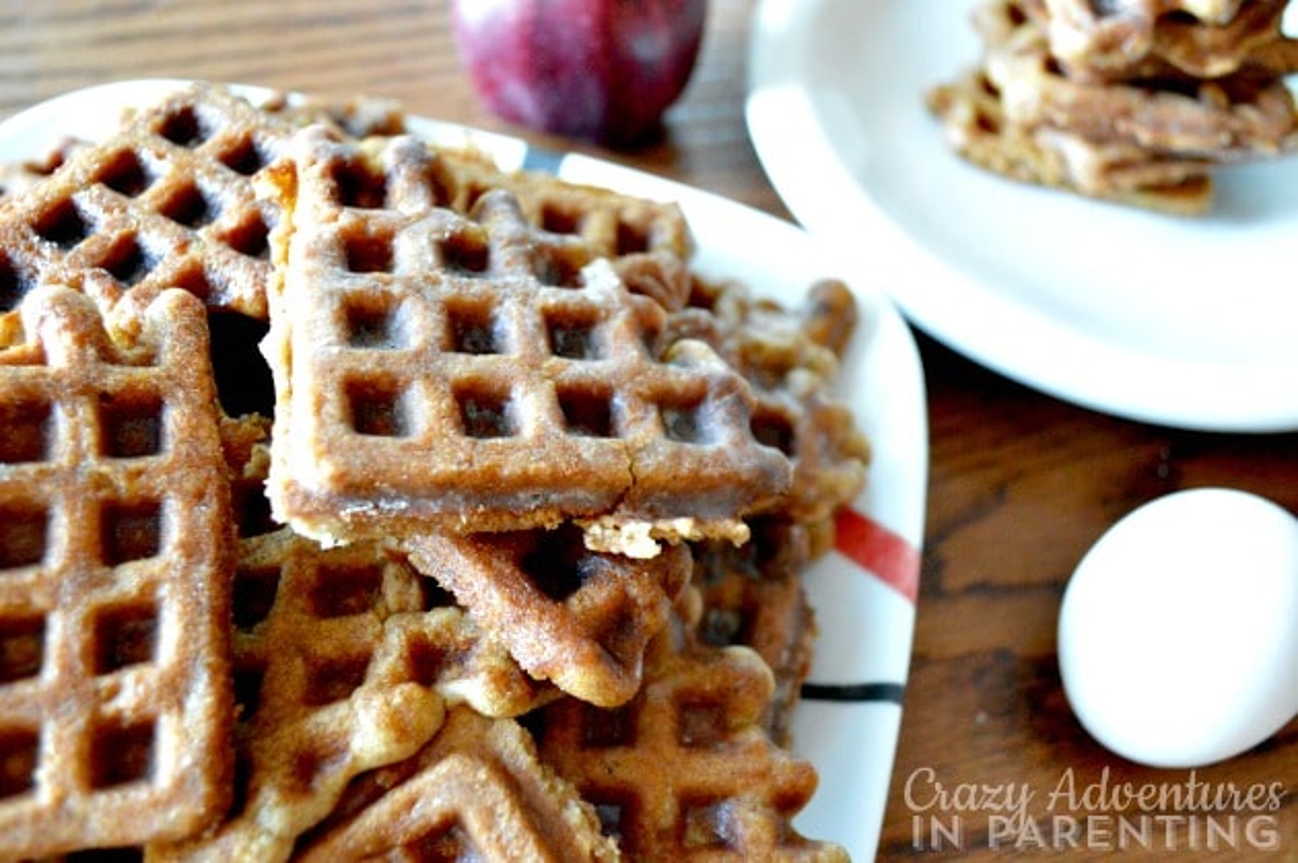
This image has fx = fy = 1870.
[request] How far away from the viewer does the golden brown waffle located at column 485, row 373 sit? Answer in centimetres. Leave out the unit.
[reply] 36.4
